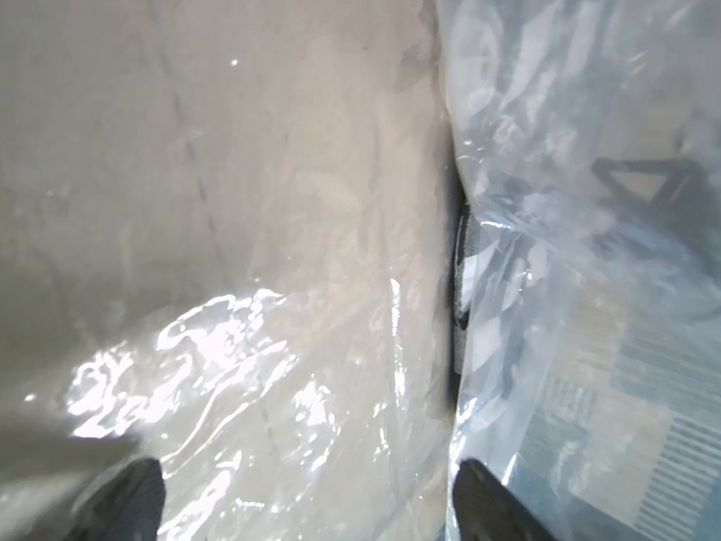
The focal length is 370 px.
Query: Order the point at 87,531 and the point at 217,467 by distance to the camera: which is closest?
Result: the point at 87,531
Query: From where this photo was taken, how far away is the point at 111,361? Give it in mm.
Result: about 78 millimeters
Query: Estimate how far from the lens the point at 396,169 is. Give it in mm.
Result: about 156 millimeters
